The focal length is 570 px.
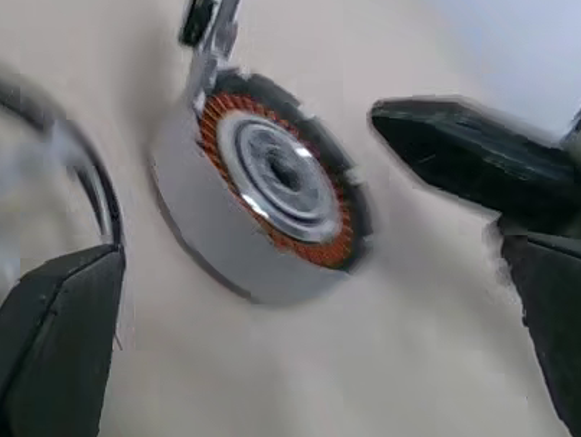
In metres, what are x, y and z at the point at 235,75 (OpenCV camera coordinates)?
(-0.020, -0.052, 0.203)

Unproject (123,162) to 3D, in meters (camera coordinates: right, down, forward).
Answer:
(-0.052, -0.017, 0.173)

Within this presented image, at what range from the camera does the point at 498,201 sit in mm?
198

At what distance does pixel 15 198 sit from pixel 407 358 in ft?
0.541

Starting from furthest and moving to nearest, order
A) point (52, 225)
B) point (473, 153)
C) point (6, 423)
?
1. point (473, 153)
2. point (52, 225)
3. point (6, 423)

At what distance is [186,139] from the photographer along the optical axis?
169mm

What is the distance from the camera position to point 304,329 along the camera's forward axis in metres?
0.198

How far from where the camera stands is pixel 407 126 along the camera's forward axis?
0.614 ft

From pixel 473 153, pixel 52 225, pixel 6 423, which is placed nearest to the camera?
pixel 6 423

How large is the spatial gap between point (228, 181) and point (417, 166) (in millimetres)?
68

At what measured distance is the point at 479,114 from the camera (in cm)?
19.7

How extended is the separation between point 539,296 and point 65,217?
112 mm

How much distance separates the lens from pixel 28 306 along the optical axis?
0.232 feet

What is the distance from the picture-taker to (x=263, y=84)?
0.215m

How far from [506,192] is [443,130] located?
32 millimetres

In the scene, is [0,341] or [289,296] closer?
[0,341]

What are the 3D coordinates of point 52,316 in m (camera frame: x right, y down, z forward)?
(-0.029, 0.012, 0.069)

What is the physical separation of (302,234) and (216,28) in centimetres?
6.9

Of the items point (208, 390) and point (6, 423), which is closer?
point (6, 423)

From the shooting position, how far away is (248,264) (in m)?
0.175

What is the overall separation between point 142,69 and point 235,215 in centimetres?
7.9

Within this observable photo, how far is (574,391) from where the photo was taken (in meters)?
0.088

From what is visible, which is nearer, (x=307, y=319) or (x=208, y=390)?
(x=208, y=390)
